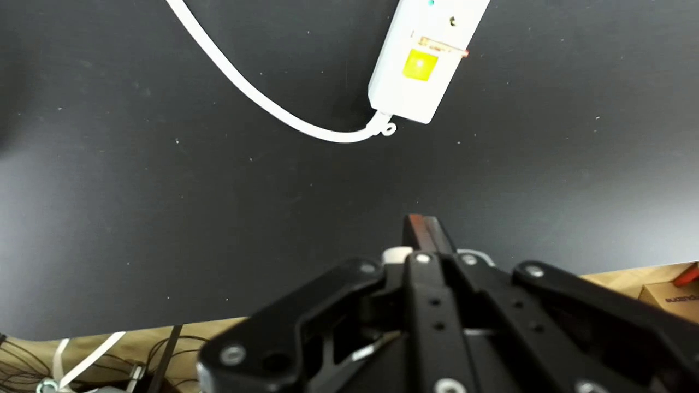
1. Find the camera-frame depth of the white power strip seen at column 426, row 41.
0.273 m
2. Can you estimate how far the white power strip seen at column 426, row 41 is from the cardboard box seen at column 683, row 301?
1.840 m
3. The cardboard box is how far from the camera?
1.547 m
